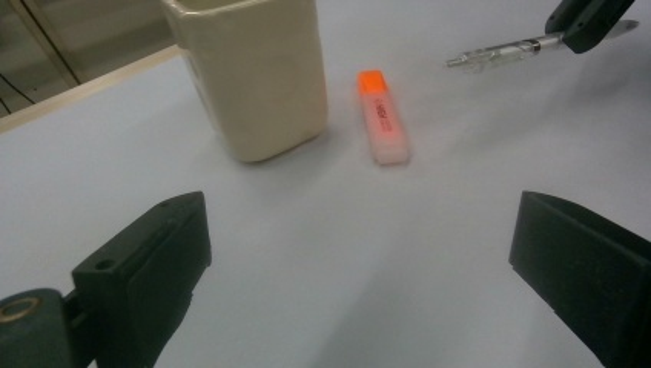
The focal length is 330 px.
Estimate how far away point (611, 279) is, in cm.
6.3
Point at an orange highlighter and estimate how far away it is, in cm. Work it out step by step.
Location: (389, 144)
Opposite edges: (366, 120), (397, 114)
Size in pixels = √((397 - 366)² + (120 - 114)²) = 32 px
Actual size ≈ 2.3 cm
Distance = focal length · actual size / size in pixels = 330 · 2.3 / 32 = 23.7 cm
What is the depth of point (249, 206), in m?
0.219
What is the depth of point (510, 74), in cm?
30.4
